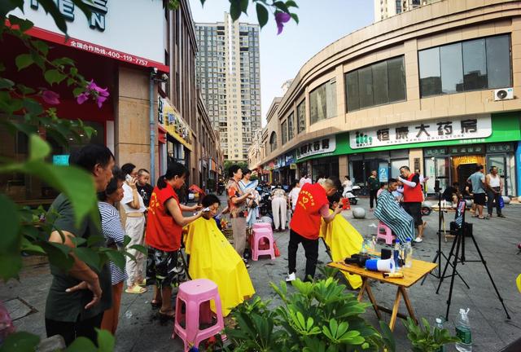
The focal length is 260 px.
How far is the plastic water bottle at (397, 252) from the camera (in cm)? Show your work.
Edges: (395, 239), (397, 268)
Real span ≈ 35.8 cm
Span in the image = √((397 - 395)² + (268 - 239)²) = 29 px
Depth = focal length · real span / span in the image = 260 · 35.8 / 29 = 321.0 cm
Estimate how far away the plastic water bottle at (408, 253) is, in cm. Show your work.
Edges: (407, 240), (409, 267)
Real span ≈ 34.5 cm
Span in the image = √((409 - 407)² + (267 - 240)²) = 27 px
Depth = focal length · real span / span in the image = 260 · 34.5 / 27 = 332.2 cm
